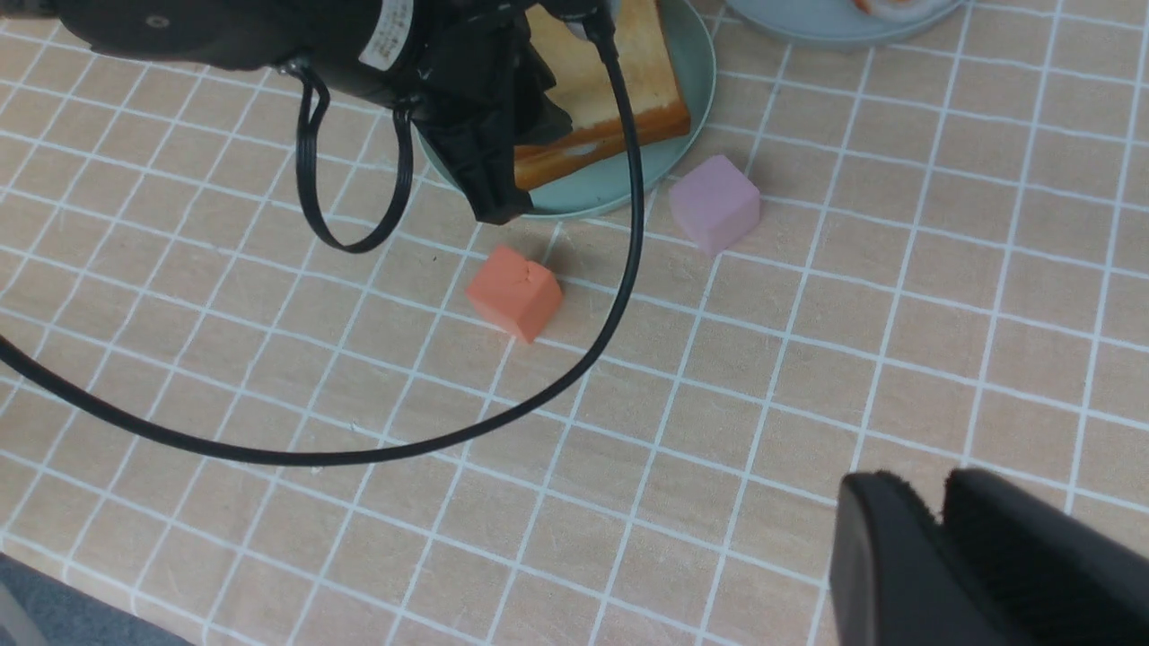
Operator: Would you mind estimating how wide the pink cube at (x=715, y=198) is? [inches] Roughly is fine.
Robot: About 2 inches
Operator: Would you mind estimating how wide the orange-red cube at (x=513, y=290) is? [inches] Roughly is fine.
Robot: About 2 inches
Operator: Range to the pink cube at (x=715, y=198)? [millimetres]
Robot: About 437 millimetres
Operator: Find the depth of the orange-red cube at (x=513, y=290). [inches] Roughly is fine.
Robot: About 17 inches
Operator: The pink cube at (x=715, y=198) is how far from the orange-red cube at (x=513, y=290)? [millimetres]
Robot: About 120 millimetres
